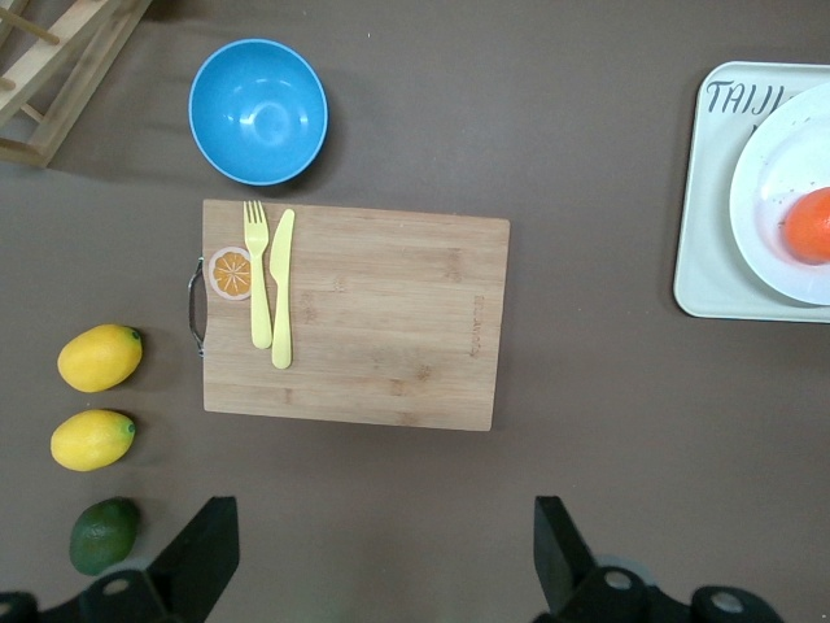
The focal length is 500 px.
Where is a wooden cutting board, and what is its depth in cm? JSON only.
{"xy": [398, 291], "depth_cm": 54.3}
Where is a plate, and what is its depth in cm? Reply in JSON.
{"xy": [785, 158], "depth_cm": 52.9}
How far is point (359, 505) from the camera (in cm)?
59.8
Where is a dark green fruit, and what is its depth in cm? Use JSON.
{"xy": [105, 531], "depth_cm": 55.2}
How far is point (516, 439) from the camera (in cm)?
58.3
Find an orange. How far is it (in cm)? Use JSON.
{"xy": [808, 217], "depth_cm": 50.5}
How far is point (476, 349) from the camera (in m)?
0.55
